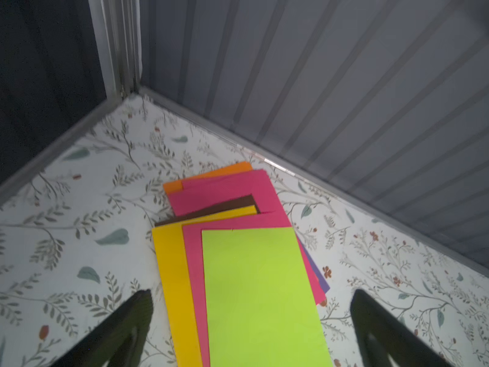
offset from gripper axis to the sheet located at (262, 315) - right: 1.7 centimeters, down: 16.0 centimeters
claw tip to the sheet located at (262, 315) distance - 18.6 centimeters
